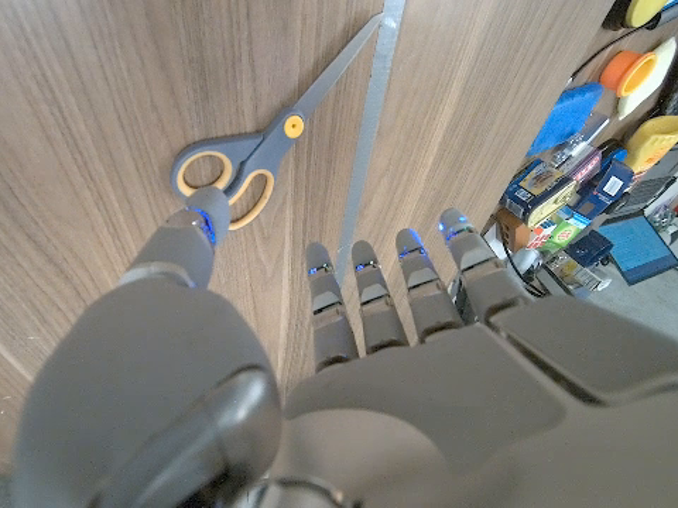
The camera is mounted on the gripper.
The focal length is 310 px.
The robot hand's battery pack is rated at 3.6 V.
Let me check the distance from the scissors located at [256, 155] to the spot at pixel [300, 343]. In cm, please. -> 32.2
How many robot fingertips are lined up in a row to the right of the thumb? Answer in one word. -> Four
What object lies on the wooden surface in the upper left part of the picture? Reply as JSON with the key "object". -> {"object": "scissors"}
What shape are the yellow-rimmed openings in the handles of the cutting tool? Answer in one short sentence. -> They are rounded ovals.
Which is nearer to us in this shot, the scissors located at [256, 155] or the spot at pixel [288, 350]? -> scissors located at [256, 155]
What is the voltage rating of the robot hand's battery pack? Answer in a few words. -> 3.6 V
